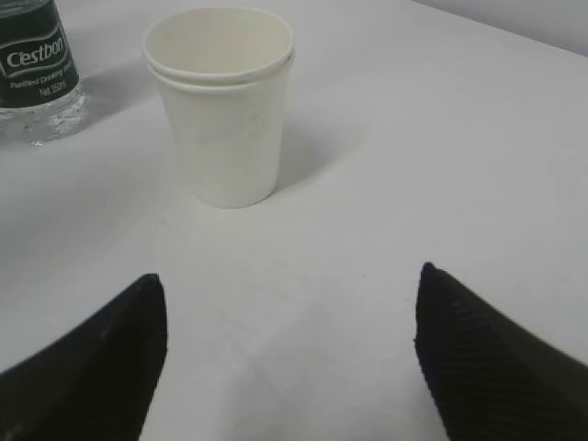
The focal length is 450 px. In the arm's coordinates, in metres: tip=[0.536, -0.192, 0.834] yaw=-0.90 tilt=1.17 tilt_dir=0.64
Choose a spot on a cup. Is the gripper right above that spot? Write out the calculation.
Cup: pixel (221, 120)
Where the gripper would land: (274, 400)
Offset right in the picture: about -0.028 m
Offset up in the picture: about 0.103 m
Picture right, in the arm's axes = (cos(yaw), sin(yaw)) = (cos(-0.90), sin(-0.90)) = (0.622, -0.783)
Picture up, in the arm's axes = (-sin(yaw), cos(yaw)) = (0.783, 0.622)
Move = offset right * picture right + offset up * picture up = -0.028 * (0.622, -0.783) + 0.103 * (0.783, 0.622) = (0.063, 0.086) m
New position = tip + move = (0.536, -0.192) + (0.063, 0.086) = (0.599, -0.106) m
Distance to move = sqrt(0.063^2 + 0.086^2) = 0.107 m
Lined up (within 0.02 m)? 0.107 >= 0.02, so no
